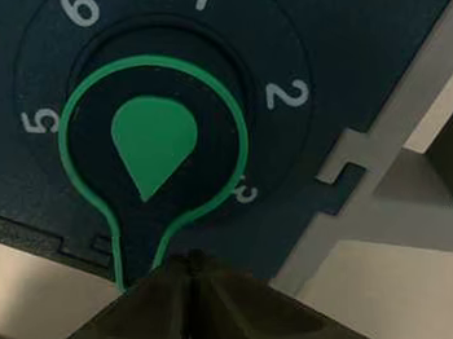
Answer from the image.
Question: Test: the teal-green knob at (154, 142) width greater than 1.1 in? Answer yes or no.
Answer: yes

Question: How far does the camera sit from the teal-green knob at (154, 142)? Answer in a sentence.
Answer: The z-distance from the camera to the teal-green knob at (154, 142) is 0.117 m.

